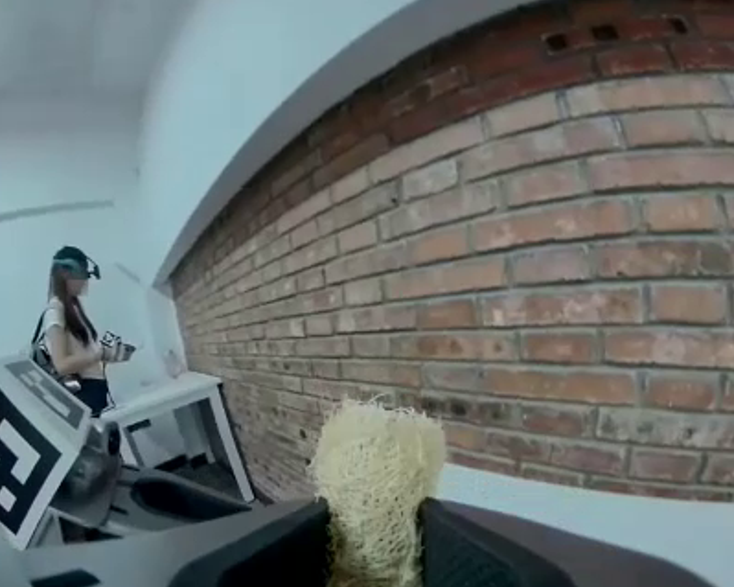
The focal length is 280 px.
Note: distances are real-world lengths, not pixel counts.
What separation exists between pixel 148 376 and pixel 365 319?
1.934 metres

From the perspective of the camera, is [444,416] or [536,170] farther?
[444,416]

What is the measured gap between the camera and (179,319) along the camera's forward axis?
6.012 ft

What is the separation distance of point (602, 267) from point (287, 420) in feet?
3.181

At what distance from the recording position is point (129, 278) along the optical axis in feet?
5.601

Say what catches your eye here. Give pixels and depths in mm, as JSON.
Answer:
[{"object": "sponge", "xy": [374, 484], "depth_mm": 78}]

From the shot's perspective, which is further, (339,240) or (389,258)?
(339,240)

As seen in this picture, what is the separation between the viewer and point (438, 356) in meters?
0.493

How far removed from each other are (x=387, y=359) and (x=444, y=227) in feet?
0.947

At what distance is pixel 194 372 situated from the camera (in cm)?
167.2

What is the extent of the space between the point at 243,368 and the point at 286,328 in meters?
0.432

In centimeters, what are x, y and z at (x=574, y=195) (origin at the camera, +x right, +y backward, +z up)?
(28.6, -34.2, 15.1)

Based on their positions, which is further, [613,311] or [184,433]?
[184,433]

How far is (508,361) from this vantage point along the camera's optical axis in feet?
1.333

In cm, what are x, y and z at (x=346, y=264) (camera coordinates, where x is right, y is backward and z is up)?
(-4.6, -64.2, 6.8)

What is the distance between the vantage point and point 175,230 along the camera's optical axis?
1098mm

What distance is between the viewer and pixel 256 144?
661mm

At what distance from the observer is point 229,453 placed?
1279 millimetres
